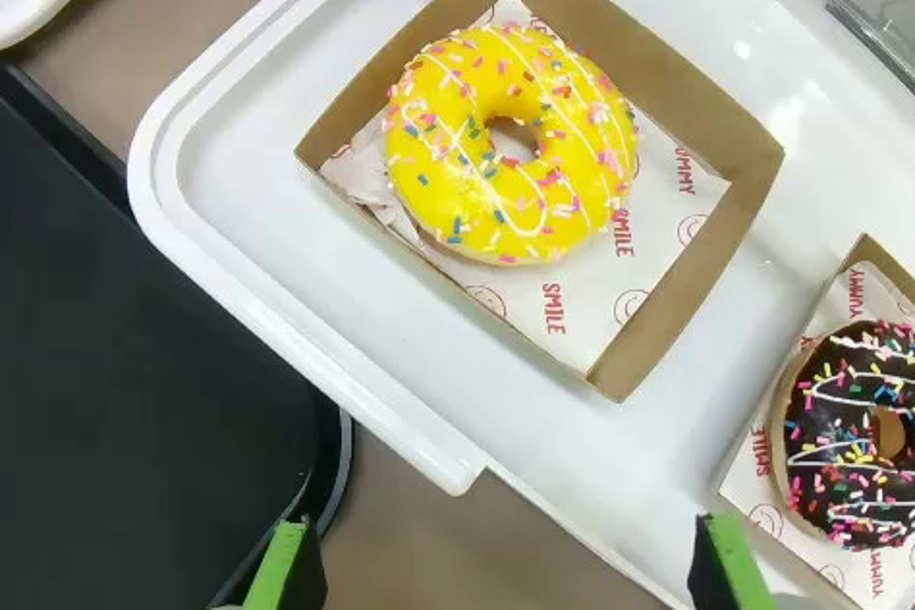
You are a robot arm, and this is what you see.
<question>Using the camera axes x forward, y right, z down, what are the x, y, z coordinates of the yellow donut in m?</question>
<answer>(0.231, 0.006, -0.037)</answer>
